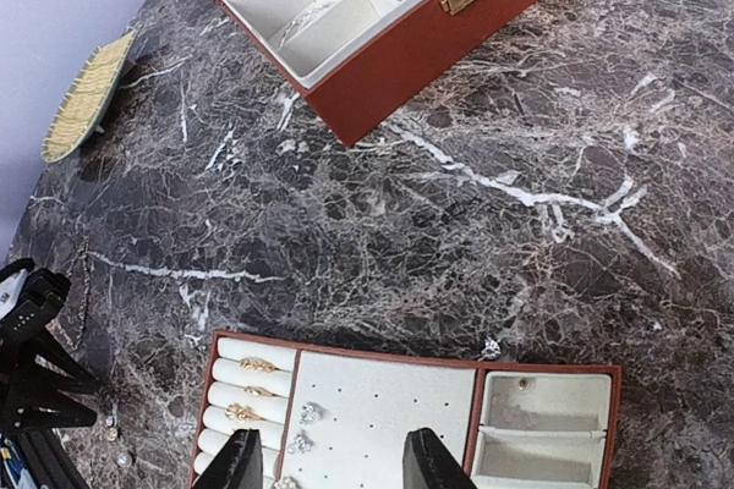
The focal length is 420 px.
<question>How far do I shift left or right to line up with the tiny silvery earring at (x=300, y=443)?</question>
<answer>1.6 cm left</answer>
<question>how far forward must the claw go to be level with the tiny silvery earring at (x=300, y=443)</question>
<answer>around 6.3 cm</answer>
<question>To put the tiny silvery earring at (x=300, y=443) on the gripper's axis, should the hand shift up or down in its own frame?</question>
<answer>down</answer>
